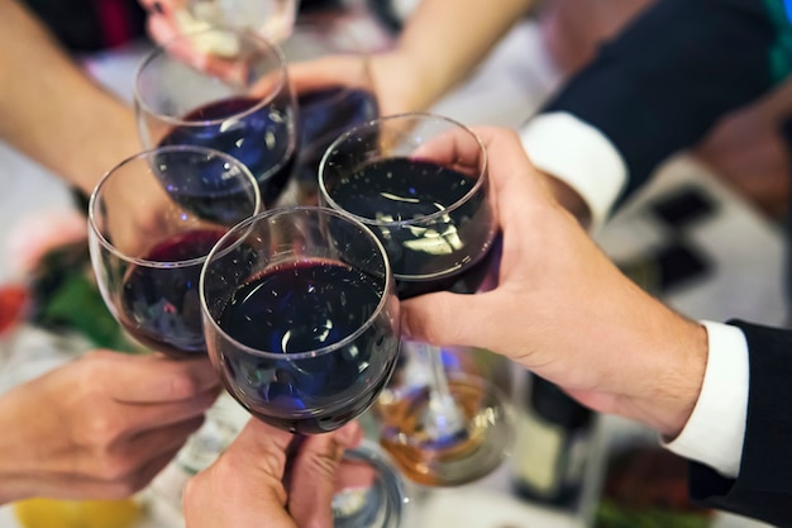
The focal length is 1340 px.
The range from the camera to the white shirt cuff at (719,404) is fifty-eight centimetres.
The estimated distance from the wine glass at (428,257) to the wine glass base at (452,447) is seventeen centimetres.
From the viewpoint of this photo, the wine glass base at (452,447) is sixty-eight centimetres away.
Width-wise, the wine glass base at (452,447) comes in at seven centimetres.
